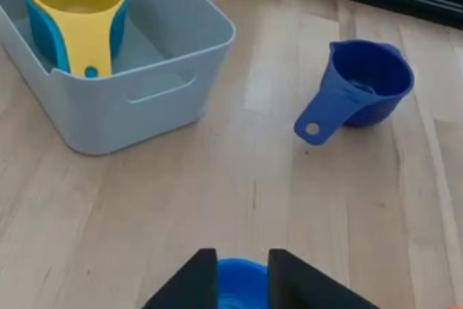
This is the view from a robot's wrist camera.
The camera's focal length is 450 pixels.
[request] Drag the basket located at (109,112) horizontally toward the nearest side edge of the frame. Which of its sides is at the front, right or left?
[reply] Left
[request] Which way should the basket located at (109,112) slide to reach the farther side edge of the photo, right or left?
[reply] Right
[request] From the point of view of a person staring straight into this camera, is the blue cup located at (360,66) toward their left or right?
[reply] Left
